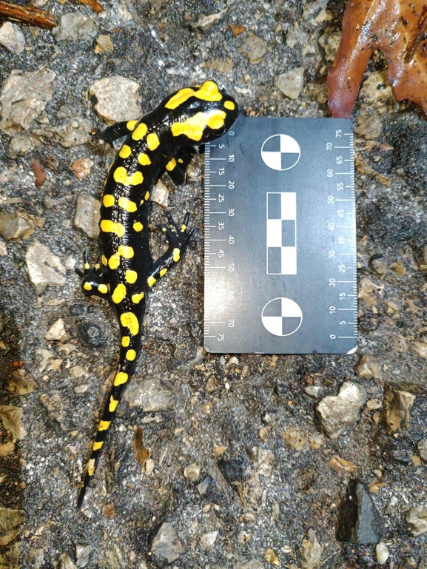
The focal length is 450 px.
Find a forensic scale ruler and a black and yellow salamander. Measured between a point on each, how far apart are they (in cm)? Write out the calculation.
Forensic scale ruler: at (282, 239), depth ≈ 16.8 cm
Black and yellow salamander: at (131, 220), depth ≈ 16.5 cm
Difference across the image ≈ 5.6 cm
Depth difference = 16.8 − 16.5 = 0.3 cm
Distance = √(difference across the image² + depth difference²) = √(5.6² + 0.3²) = 5.6 cm
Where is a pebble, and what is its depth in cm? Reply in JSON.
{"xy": [358, 516], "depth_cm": 15.0}
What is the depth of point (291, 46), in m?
0.169
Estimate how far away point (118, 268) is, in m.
0.163
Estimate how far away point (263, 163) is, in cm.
16.8
